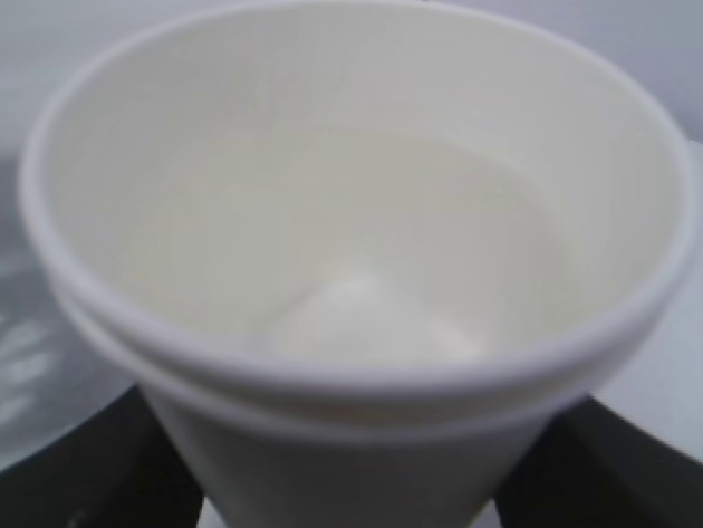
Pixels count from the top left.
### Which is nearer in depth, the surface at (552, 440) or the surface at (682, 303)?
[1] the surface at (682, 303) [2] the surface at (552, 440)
[2]

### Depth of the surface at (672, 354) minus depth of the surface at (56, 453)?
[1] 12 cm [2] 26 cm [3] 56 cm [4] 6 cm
[1]

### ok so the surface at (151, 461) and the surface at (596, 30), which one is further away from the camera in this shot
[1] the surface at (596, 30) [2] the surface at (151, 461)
[1]

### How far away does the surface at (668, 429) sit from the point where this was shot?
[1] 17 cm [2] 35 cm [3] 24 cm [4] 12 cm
[1]

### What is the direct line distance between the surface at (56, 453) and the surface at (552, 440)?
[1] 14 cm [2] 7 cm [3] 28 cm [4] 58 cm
[2]

